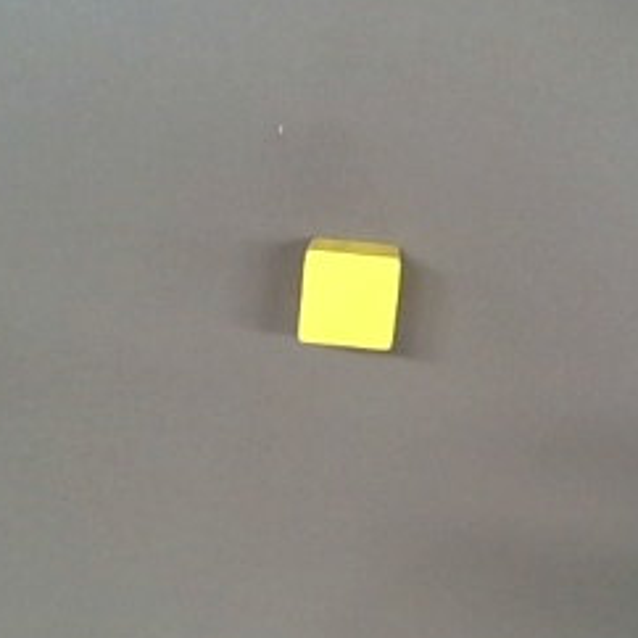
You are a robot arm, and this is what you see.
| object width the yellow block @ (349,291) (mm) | 49 |
